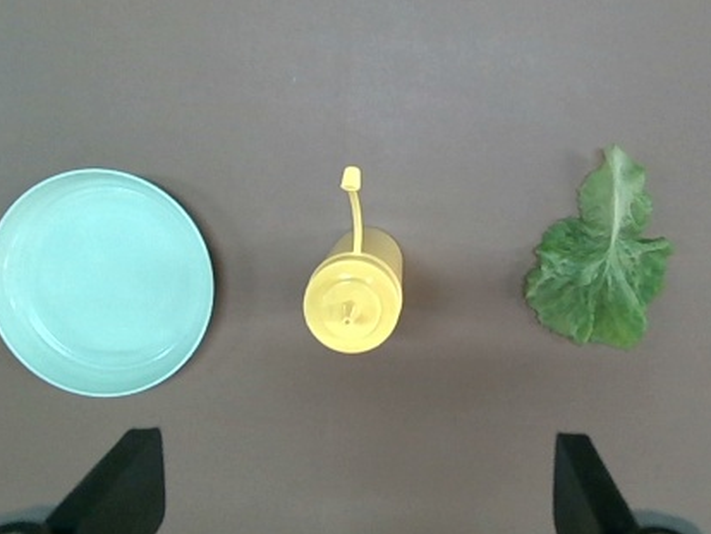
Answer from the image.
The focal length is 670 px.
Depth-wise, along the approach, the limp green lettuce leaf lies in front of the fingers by 40 cm.
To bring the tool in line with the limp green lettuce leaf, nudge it right.
